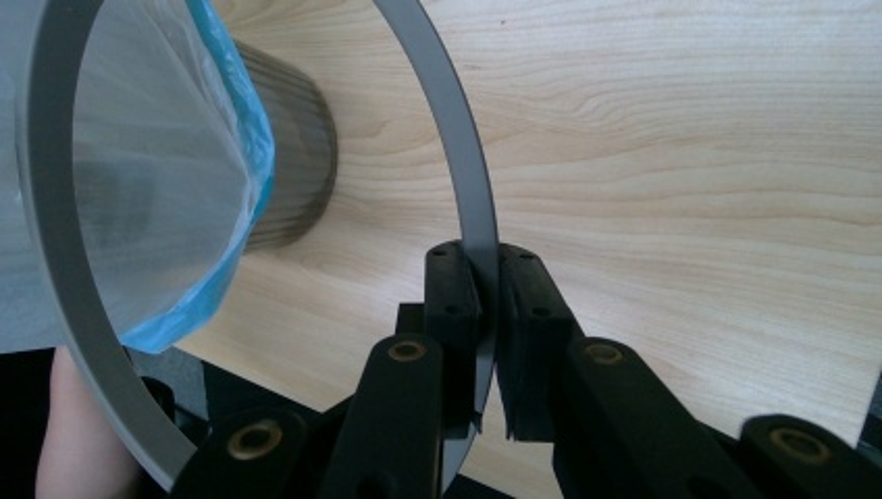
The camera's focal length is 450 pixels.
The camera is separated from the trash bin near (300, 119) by 346 millimetres.
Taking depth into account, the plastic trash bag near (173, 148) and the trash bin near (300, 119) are 126 millimetres apart.
